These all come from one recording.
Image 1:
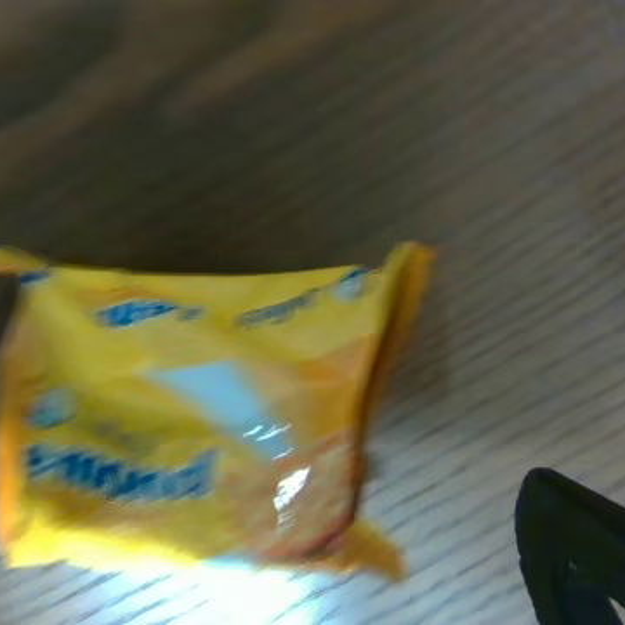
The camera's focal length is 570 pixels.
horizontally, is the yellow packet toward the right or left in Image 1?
left
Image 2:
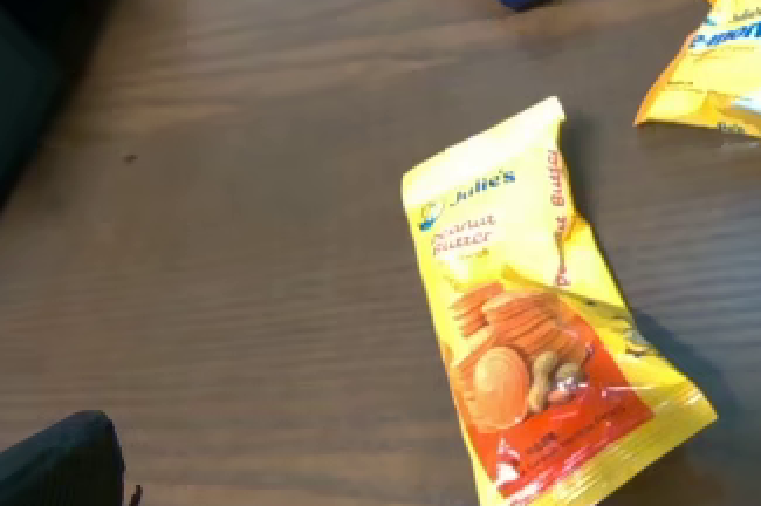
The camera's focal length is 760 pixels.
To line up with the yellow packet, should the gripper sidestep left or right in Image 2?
right
